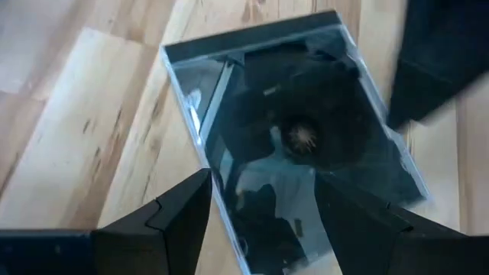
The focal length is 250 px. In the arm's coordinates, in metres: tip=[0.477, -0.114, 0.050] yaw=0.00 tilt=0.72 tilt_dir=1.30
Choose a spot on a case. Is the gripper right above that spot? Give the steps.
Case: pixel (290, 137)
Going straight down, the gripper lands at: (251, 192)
Error right in the image ≈ 0.023 m
Error up in the image ≈ 0.033 m
Image right, in the arm's axes = (cos(yaw), sin(yaw)) = (cos(0.00), sin(0.00)) = (1.000, 0.000)
Image up, in the arm's axes = (-sin(yaw), cos(yaw)) = (0.000, 1.000)
Move = error right × image right + error up × image up = 0.023 × (1.000, 0.000) + 0.033 × (0.000, 1.000) = (0.023, 0.033) m
Goal = tip + move = (0.477, -0.114) + (0.023, 0.033) = (0.500, -0.081) m
Length of the move = √(0.023² + 0.033²) = 0.040 m
Lined up (within 0.02 m)? 0.040 ≥ 0.02, so no
